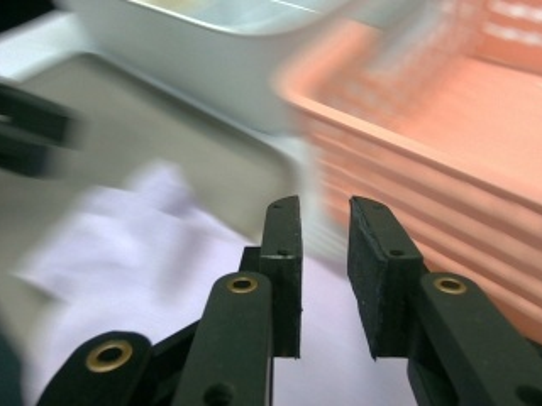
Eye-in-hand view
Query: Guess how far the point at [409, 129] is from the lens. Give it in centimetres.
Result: Around 23 centimetres.
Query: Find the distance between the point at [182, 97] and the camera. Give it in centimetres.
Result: Around 30 centimetres.
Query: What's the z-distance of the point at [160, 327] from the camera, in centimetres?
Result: Around 17 centimetres.
